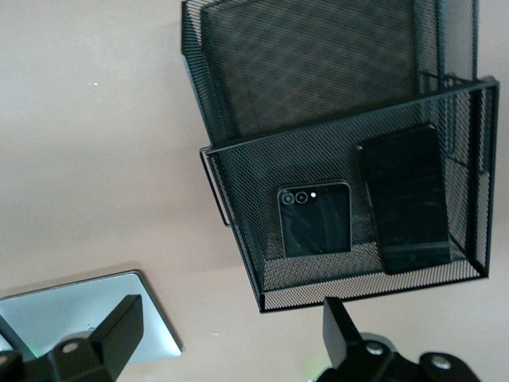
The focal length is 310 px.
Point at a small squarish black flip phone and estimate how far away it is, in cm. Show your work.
Location: (316, 219)
Endpoints: (281, 222), (349, 216)
Size in the image = √((349 − 281)² + (222 − 216)²) = 68 px
True size ≈ 6.9 cm
Depth = focal length × true size / size in the image = 310 × 6.9 / 68 = 31.5 cm
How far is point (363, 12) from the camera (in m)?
0.35
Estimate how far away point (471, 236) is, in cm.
32.5
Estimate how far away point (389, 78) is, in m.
0.38
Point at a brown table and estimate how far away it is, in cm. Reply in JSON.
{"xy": [103, 159], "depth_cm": 45.1}
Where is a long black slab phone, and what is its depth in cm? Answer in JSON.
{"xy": [406, 199], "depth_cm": 30.0}
